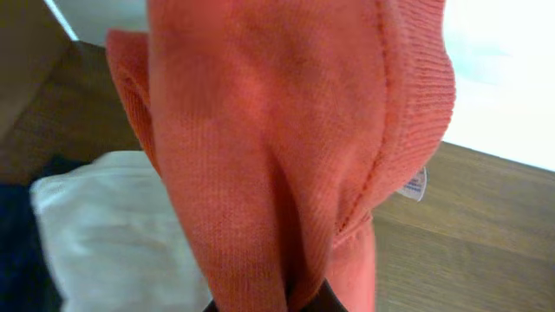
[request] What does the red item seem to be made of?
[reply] Soft fabric
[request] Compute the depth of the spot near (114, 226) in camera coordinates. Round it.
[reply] I'd say 0.33 meters.
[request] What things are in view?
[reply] A red cloth held up close, a white cloth-like item, something dark at the left, and white objects near the top, over a wooden surface.
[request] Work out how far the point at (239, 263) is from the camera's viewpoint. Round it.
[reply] Roughly 0.07 meters.
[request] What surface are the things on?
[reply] A brown wooden surface
